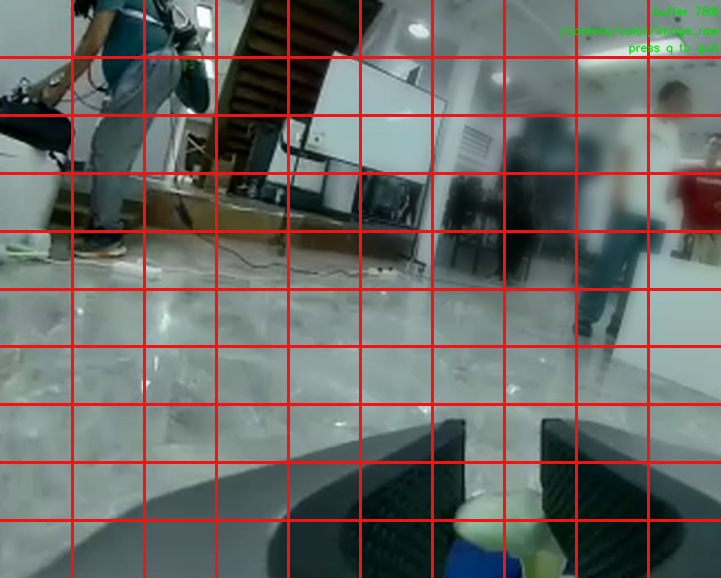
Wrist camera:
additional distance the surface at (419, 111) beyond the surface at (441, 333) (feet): 4.6
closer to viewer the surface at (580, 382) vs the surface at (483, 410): surface at (483, 410)
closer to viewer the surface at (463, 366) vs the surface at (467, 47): surface at (463, 366)
